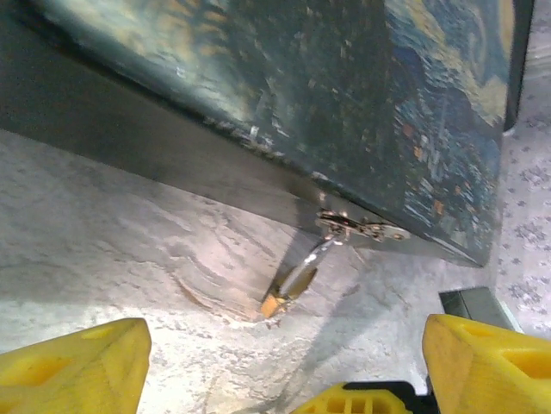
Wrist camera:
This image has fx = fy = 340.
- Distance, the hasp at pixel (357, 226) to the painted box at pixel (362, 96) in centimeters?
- 5.0 centimetres
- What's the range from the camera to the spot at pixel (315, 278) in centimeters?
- 21.9 centimetres
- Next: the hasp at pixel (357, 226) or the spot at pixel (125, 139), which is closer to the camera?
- The spot at pixel (125, 139)
